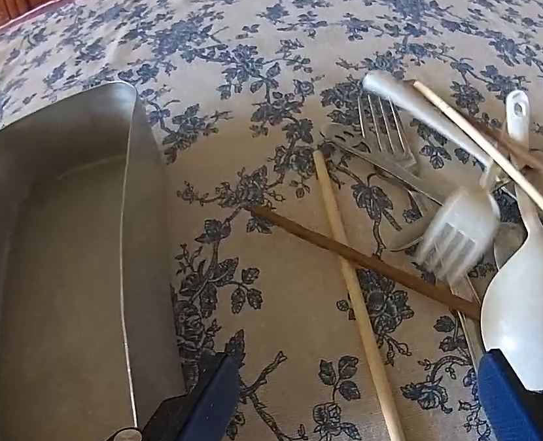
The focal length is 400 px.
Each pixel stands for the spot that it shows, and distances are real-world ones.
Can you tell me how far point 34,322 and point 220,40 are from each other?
0.271 metres

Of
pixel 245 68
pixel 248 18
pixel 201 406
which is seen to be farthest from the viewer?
pixel 248 18

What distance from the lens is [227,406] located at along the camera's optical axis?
10.0 cm

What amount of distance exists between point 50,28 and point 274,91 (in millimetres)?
428

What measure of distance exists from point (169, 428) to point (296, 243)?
12.6 centimetres

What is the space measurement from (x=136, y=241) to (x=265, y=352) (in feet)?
0.229

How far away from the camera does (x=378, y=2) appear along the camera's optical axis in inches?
14.19

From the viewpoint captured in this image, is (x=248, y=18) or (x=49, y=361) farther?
(x=248, y=18)

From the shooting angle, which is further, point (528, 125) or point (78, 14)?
point (78, 14)

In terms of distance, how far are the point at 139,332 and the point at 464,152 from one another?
0.198 m

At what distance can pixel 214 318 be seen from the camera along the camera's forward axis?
17.6 cm

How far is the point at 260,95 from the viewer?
10.70 inches

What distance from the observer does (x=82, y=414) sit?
6.13 inches

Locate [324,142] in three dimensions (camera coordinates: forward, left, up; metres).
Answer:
(0.234, -0.030, 0.046)

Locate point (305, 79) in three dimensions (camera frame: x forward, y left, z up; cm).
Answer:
(27.6, -2.1, 10.1)

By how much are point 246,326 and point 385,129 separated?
14.4 centimetres

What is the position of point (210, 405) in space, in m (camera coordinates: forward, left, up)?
(0.091, 0.017, -0.045)

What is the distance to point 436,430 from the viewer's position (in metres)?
0.131

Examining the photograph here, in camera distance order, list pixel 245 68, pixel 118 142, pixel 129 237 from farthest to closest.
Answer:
pixel 245 68 → pixel 118 142 → pixel 129 237

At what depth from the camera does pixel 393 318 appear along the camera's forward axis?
0.163 metres

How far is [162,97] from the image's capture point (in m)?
0.289

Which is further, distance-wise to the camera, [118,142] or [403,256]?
[118,142]

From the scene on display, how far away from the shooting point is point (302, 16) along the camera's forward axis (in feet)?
1.149
